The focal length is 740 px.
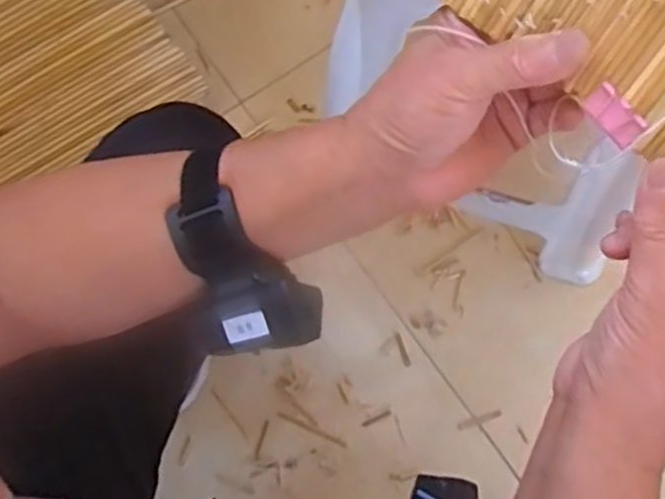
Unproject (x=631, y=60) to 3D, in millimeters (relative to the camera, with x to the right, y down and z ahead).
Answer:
(120, -76, 291)

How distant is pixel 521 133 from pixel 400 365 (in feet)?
1.712

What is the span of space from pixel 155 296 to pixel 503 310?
21.74 inches

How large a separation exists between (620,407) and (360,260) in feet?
1.981

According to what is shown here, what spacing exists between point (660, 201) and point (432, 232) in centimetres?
60.3

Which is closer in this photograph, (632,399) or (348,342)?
(632,399)

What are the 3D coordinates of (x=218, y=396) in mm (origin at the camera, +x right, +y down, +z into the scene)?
(-127, 164, 843)

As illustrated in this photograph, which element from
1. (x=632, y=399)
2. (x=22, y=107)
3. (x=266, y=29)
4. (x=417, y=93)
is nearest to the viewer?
(x=632, y=399)

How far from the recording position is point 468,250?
0.878 metres

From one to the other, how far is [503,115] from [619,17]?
0.083 m

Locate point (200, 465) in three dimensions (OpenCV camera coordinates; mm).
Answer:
(-144, 237, 830)

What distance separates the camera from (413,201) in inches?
14.00

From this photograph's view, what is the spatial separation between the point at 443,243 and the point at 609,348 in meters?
0.591

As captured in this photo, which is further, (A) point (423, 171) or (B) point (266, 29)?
(B) point (266, 29)

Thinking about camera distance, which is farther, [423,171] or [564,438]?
[423,171]

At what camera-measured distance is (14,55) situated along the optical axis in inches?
29.89

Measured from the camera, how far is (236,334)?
1.221 ft

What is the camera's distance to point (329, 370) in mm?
852

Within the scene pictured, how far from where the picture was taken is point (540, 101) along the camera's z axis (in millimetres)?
353

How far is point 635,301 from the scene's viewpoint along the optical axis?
28.8 centimetres

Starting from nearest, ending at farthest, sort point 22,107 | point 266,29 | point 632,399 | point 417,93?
point 632,399 → point 417,93 → point 22,107 → point 266,29

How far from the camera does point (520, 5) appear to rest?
310 mm

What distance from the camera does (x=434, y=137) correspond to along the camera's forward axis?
321 mm
